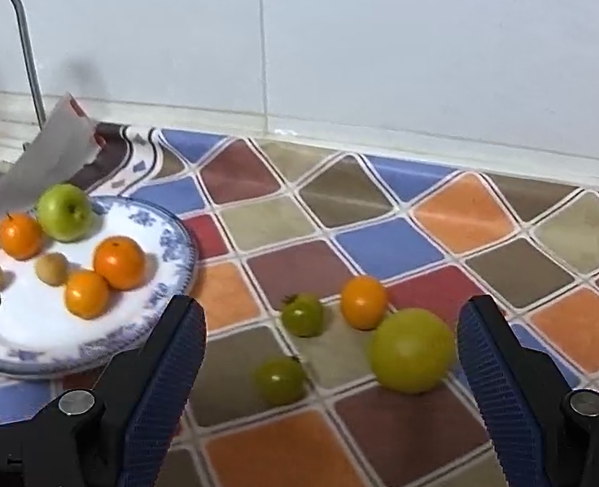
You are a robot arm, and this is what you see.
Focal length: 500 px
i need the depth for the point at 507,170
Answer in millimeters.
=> 413 mm.
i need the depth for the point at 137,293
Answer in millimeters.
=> 360 mm.
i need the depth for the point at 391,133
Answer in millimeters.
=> 449 mm.
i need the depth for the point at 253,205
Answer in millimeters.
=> 462 mm.
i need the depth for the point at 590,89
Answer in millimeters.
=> 361 mm.
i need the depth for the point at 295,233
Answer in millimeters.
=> 426 mm.
